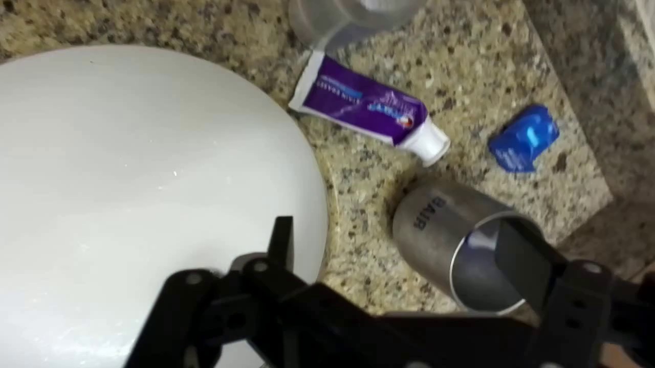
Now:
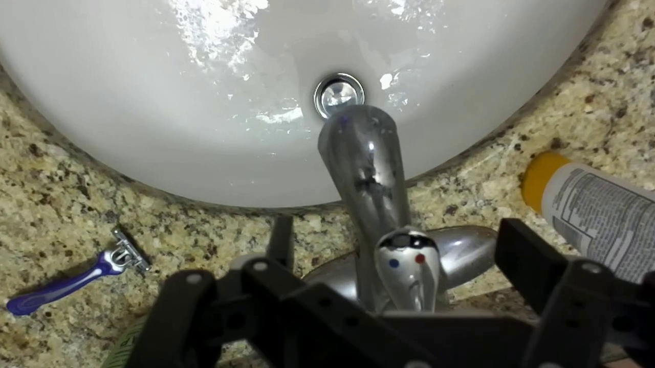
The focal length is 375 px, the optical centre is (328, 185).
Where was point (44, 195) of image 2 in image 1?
out of view
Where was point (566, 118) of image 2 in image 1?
hidden
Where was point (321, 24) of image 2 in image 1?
[139, 315]
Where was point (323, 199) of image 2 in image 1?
out of view
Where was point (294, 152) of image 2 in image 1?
out of view
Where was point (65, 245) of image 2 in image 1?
out of view
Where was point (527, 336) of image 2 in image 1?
on the gripper
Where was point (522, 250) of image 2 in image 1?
on the gripper
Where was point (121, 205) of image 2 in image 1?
out of view
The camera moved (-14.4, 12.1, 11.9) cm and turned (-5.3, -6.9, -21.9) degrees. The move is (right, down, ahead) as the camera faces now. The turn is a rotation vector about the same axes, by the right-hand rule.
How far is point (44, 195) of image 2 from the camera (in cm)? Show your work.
Match in image 1: out of view, so can't triangulate
Depth ≈ 26.9 cm
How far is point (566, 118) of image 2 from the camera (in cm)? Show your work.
Match in image 1: hidden, so can't triangulate
Depth ≈ 25.0 cm
